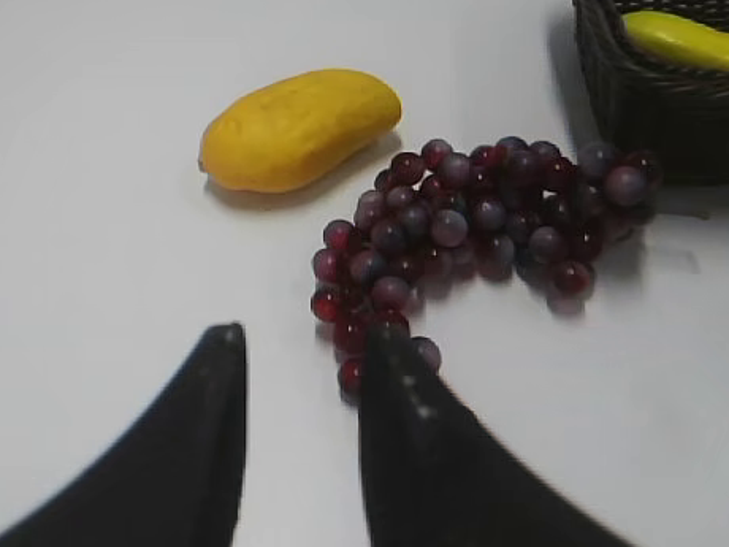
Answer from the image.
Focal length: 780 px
If the banana swapped spots with whatever lies at the centre of the frame, would the centre item head left or right?
=> right
If this photo were mirrored horizontally, would the banana appear to the left or right of the pale-yellow oblong fruit seen at (301, 129)?
=> left
